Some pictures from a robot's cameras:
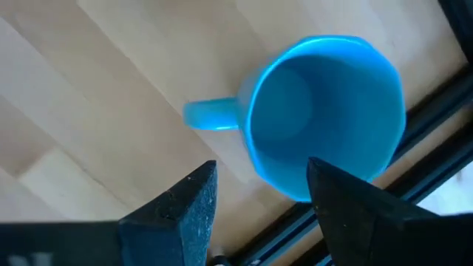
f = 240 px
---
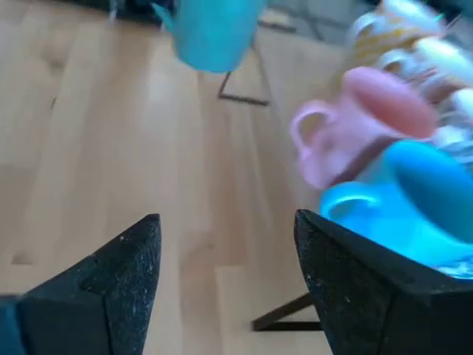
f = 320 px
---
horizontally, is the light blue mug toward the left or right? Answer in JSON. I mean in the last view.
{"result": "right"}
